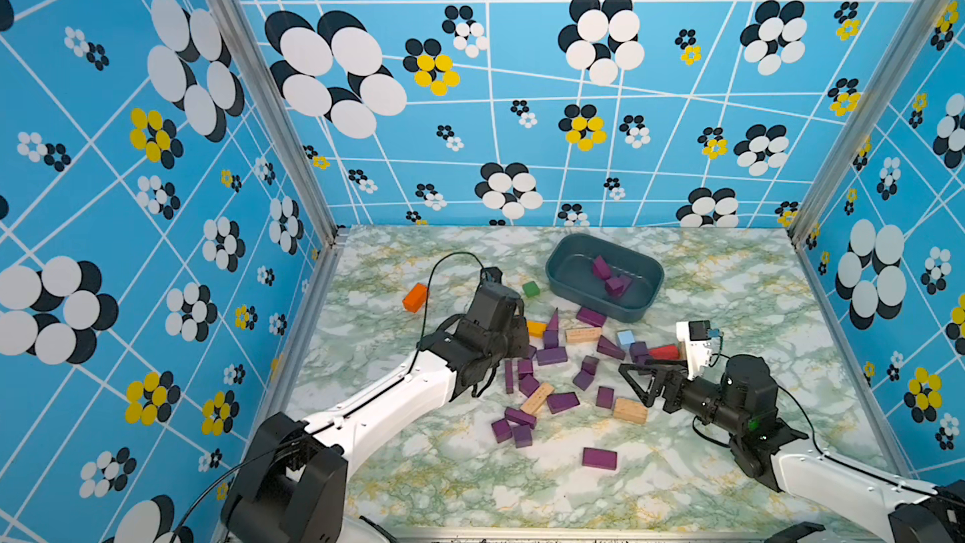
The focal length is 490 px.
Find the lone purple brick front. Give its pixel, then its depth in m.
(605, 459), 0.869 m
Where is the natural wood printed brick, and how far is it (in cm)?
(575, 335), 102.5 cm
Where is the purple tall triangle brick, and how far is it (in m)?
(551, 343), 1.008 m
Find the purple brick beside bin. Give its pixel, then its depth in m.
(587, 316), 1.063 m
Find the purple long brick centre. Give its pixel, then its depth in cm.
(558, 403), 92.5 cm
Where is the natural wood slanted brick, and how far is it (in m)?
(531, 407), 0.926 m
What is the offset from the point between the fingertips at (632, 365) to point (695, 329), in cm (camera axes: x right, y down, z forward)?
8.2, -7.1, -8.0
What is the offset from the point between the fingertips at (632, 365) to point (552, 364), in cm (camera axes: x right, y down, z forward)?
-13.0, 2.7, 16.3
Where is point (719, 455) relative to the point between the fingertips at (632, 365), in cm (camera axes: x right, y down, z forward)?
16.5, 16.9, 4.3
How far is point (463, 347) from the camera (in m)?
0.634
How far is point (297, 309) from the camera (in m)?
1.132
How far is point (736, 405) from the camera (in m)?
0.685
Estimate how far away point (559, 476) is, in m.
0.858
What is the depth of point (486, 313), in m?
0.659
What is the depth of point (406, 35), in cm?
90.7
